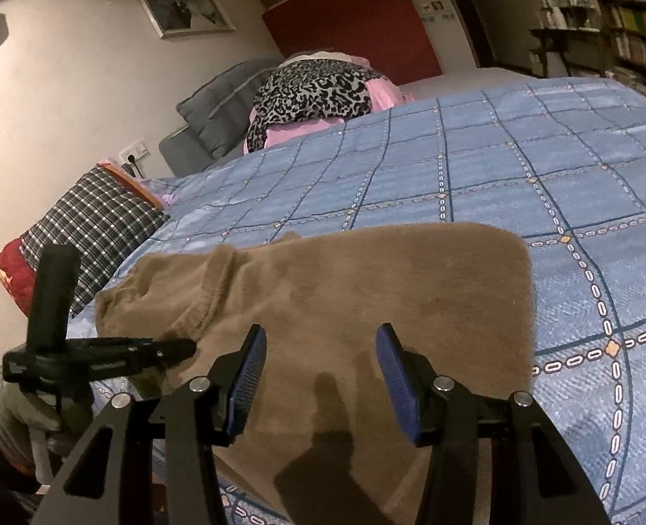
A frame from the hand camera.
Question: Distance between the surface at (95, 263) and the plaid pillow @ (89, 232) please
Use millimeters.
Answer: 104 millimeters

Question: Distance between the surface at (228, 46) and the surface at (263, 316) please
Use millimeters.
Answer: 2869 millimeters

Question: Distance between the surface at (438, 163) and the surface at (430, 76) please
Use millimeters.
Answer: 3308 millimeters

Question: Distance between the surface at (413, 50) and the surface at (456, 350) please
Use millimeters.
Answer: 3689 millimeters

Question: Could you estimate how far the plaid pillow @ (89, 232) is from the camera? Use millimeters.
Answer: 605 millimeters

